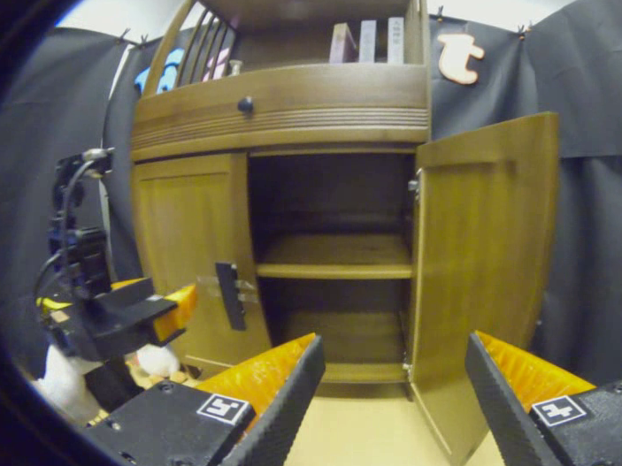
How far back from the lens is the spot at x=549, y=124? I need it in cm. 11.5 cm.
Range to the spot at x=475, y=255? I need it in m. 0.230 m.
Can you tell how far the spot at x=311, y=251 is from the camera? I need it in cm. 55.4 cm.
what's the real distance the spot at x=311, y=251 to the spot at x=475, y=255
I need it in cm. 35.8 cm.
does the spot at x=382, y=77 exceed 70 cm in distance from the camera No.
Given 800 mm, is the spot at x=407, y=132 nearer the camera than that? Yes.
